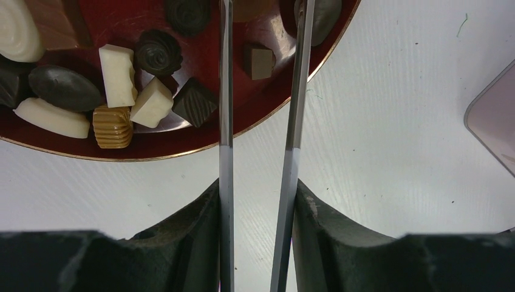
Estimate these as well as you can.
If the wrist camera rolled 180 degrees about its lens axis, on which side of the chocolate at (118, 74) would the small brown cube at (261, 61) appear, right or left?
left
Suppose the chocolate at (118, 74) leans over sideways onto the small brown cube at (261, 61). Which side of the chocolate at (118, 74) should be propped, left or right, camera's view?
right
